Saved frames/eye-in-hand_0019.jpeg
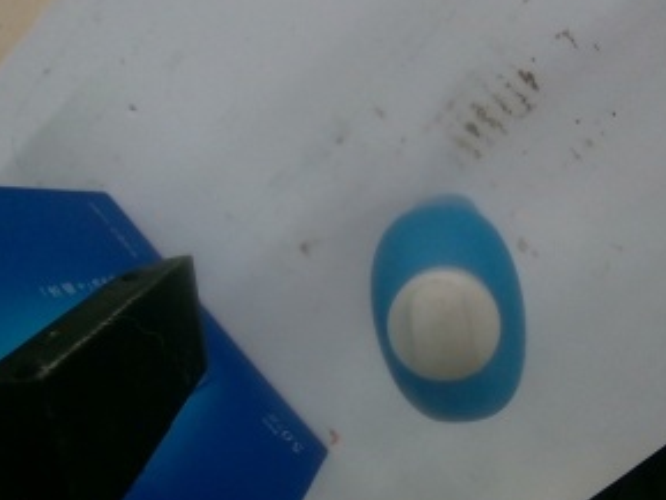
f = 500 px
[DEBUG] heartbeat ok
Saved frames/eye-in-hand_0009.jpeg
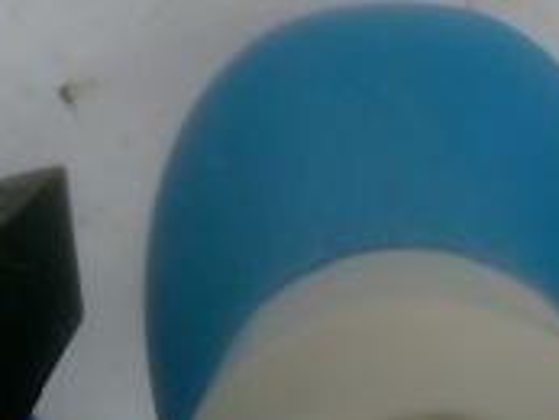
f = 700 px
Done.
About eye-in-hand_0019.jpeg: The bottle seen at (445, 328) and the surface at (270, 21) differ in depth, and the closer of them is the bottle seen at (445, 328).
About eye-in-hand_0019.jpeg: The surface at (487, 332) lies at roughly 13.8 cm from the camera.
